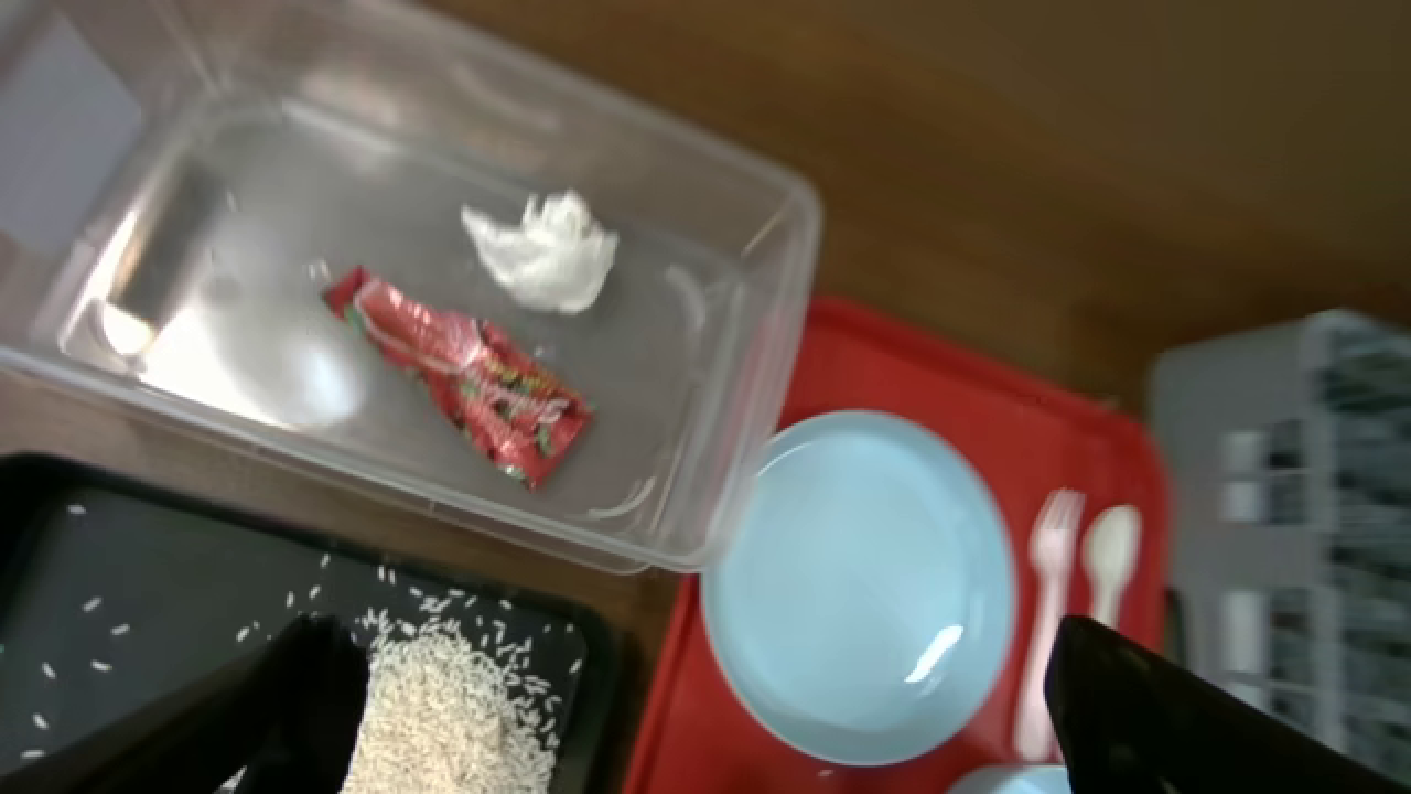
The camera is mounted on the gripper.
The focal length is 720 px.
is the red wrapper left or right of the light blue plate near column 860, row 585 in this picture?
A. left B. right
A. left
Is the red wrapper less than 57 mm wide?
A. No B. Yes
B. Yes
Direction check: does moving the white tissue to the light blue plate near column 860, row 585 mean going left or right in the image?
A. right B. left
A. right
Which way must the red wrapper move to reach the black tray near column 192, row 570, left or right?
A. left B. right
A. left
Vertically in the frame, which direction is the light blue plate near column 860, row 585 from the red wrapper: down or up?
A. up B. down
B. down
